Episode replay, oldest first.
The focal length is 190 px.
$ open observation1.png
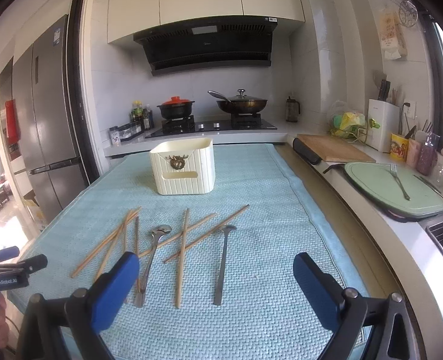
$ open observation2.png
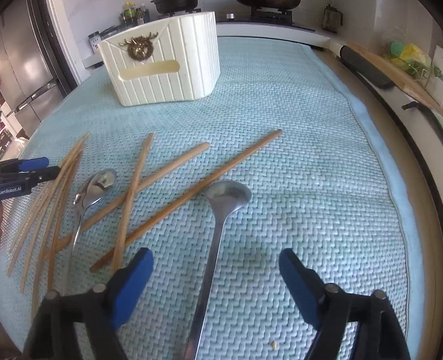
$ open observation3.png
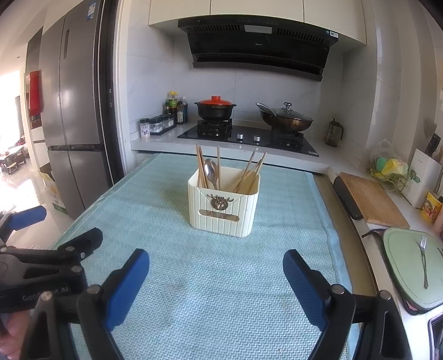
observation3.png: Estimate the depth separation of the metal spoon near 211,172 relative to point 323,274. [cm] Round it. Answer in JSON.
{"answer_cm": 16}

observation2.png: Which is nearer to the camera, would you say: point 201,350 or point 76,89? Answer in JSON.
{"answer": "point 201,350"}

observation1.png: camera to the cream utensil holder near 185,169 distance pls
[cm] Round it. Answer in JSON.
{"answer_cm": 47}

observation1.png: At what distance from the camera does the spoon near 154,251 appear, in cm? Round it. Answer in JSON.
{"answer_cm": 31}

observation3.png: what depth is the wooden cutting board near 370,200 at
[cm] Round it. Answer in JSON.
{"answer_cm": 49}

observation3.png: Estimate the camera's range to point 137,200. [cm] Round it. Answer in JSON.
{"answer_cm": 57}

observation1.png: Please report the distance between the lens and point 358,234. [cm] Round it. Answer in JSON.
{"answer_cm": 31}

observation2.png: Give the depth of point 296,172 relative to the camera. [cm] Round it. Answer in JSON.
{"answer_cm": 17}

